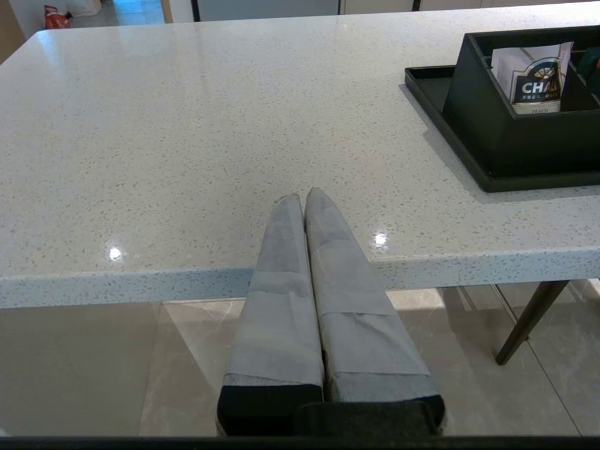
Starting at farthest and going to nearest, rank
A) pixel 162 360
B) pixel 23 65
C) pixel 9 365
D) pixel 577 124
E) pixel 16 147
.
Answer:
pixel 162 360 > pixel 23 65 > pixel 9 365 > pixel 16 147 > pixel 577 124

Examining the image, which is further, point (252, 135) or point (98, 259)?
point (252, 135)

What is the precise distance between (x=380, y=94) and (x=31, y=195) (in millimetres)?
420

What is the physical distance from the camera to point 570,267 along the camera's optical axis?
34.9 centimetres

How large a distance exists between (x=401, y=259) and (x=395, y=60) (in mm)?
399

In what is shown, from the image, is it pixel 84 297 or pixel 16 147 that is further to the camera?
pixel 16 147

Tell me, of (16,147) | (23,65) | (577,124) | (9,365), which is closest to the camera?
(577,124)

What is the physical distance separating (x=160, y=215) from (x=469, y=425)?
3.605ft

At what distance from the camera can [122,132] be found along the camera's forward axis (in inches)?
17.85

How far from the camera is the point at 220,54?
627 mm

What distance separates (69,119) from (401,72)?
1.459 ft

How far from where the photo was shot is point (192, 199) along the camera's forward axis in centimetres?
36.9

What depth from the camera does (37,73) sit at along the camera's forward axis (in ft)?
1.887

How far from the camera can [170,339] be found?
49.03 inches

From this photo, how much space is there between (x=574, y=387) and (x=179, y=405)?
1.116 metres

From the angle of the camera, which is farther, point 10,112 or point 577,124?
point 10,112

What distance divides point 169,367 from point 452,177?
3.468 ft

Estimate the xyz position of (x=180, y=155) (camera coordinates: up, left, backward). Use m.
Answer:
(0.073, 0.127, -0.421)

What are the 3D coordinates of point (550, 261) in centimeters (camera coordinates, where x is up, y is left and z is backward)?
(-2.9, -20.0, -34.2)

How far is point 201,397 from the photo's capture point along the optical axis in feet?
3.701

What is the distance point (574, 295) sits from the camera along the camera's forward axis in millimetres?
1414

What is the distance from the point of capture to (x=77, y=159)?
414 millimetres

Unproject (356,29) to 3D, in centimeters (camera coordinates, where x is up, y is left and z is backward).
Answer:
(33.9, -9.6, -71.6)
